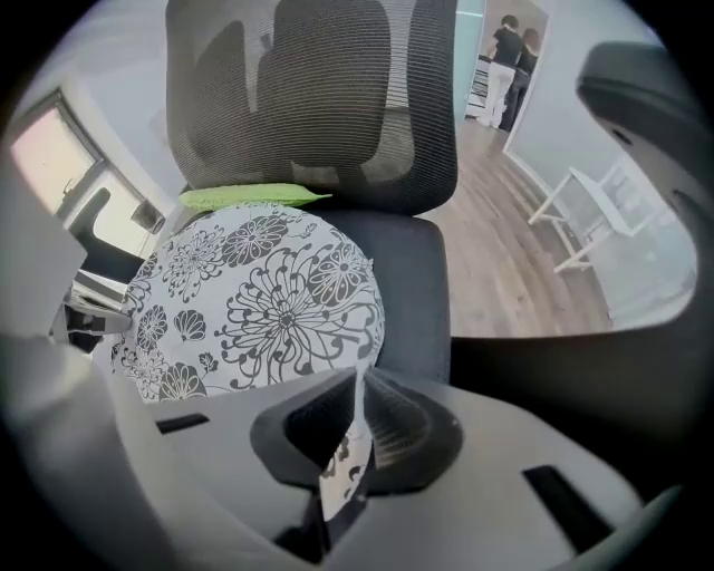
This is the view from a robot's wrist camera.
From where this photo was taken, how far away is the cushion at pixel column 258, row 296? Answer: Roughly 14.9 centimetres.
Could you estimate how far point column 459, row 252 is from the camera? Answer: That's 68.1 centimetres.
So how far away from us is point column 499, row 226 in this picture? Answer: It's 72.3 centimetres away.
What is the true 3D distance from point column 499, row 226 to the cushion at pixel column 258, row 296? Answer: 107.3 centimetres or so.
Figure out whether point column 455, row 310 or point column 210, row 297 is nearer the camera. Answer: Closer: point column 210, row 297
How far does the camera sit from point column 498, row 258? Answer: Depth: 65.5 centimetres.
